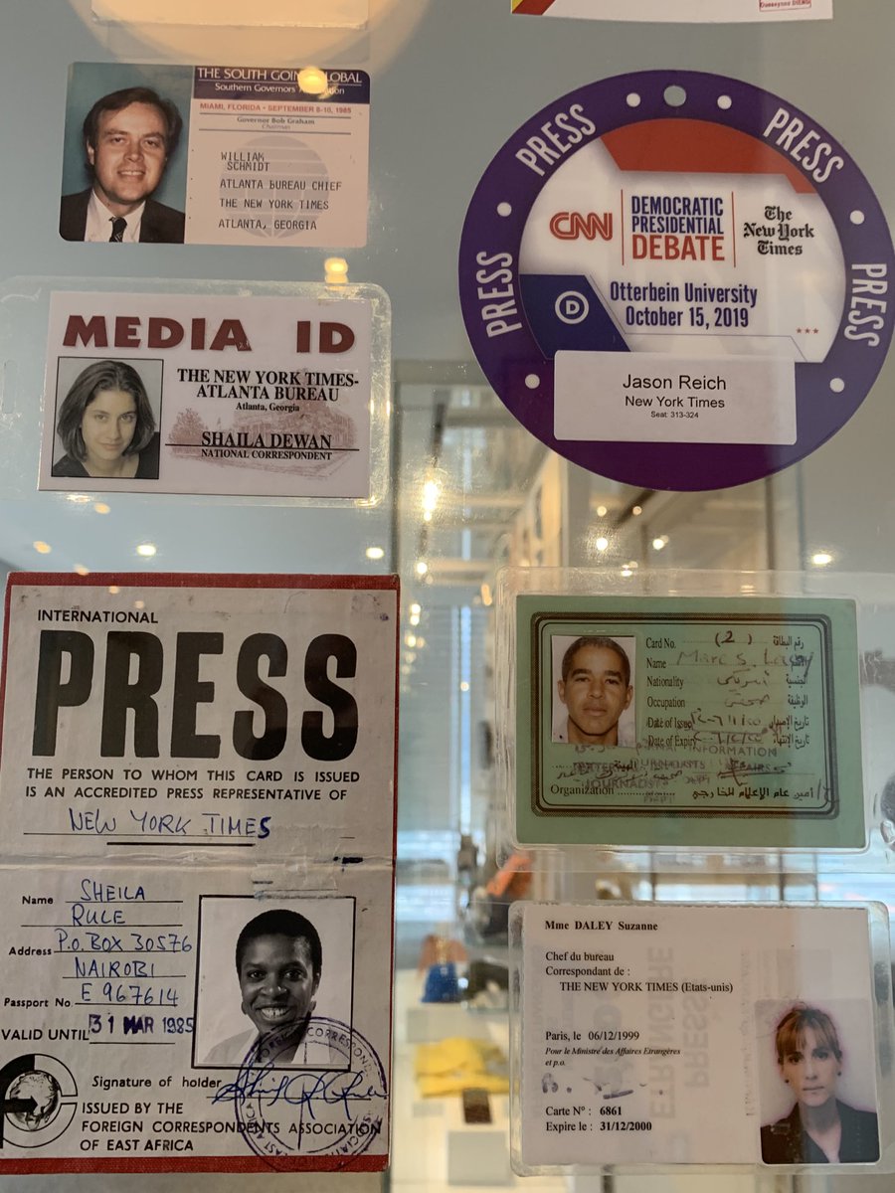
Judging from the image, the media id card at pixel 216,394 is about 93mm long.
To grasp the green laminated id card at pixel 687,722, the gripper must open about 91mm.
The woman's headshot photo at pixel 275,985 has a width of 43mm.
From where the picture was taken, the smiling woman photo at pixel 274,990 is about 369mm away.
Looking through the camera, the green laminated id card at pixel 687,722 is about 375mm away.
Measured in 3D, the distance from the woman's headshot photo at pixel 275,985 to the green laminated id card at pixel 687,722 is 128mm.
